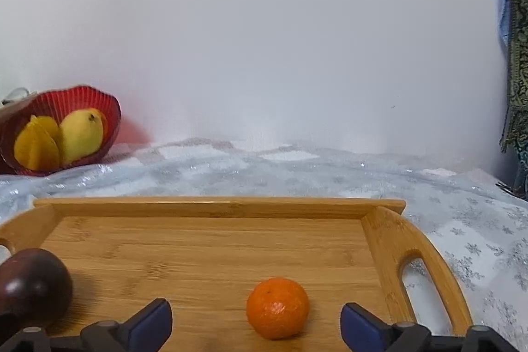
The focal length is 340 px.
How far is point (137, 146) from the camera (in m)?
0.61
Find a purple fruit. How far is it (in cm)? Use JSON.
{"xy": [31, 288], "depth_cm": 17.9}
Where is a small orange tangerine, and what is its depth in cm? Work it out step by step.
Pixel: (278, 307)
Edges: (246, 312), (310, 304)
Apparent span = √((310 − 246)² + (312 − 304)²) = 64 px
Actual span ≈ 3.8 cm
Distance from the camera = focal length × actual span ÷ apparent span = 340 × 3.8 ÷ 64 = 20.2 cm
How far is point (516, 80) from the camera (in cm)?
44.9
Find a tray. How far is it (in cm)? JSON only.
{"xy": [215, 207], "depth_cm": 31.2}
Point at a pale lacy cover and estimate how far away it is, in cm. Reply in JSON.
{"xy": [515, 251], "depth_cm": 27.9}
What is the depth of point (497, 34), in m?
0.45
